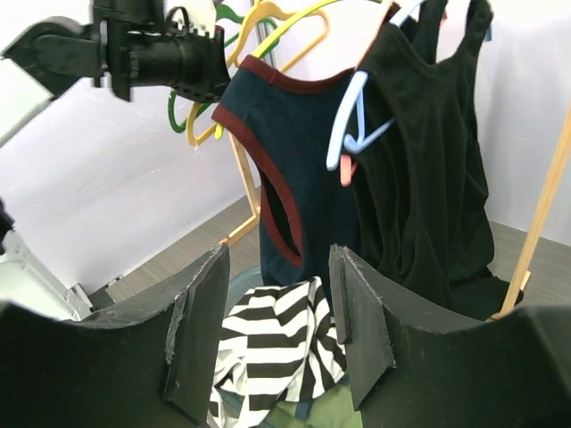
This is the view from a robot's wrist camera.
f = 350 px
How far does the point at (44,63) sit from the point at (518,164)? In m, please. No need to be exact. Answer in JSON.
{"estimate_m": 0.78}

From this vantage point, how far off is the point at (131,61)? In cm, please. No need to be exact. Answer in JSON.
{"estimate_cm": 37}

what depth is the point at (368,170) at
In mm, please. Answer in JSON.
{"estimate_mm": 367}

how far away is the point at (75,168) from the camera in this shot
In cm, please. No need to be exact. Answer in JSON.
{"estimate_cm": 76}

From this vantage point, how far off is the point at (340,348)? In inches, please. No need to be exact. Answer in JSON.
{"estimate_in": 19}

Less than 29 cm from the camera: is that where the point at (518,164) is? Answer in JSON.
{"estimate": false}

